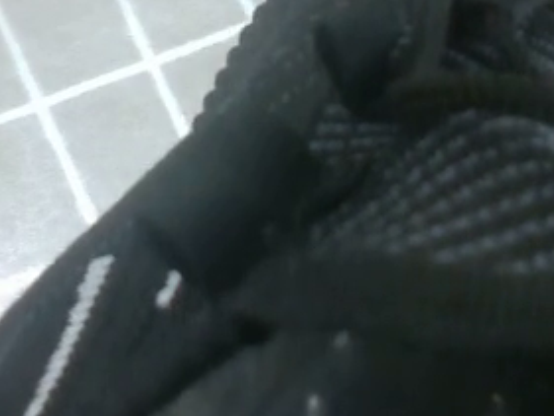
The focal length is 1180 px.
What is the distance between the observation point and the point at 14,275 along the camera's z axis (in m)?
0.354

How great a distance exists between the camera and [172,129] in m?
0.378

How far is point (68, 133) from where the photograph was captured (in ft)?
1.207

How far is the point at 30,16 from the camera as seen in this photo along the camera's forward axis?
0.372 m

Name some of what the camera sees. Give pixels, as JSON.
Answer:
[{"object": "shoe", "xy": [452, 235]}]

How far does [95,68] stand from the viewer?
375 mm

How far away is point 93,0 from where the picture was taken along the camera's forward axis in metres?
0.380
